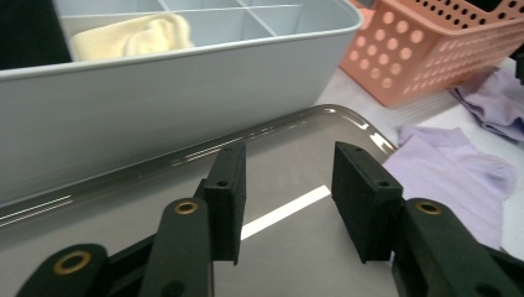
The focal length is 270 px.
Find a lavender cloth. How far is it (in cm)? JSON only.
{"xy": [444, 171], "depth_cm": 20.0}
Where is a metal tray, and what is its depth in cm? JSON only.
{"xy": [299, 261], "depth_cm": 14.3}
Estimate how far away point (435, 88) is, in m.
0.291
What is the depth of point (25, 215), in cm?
13.0
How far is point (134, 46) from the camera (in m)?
0.149
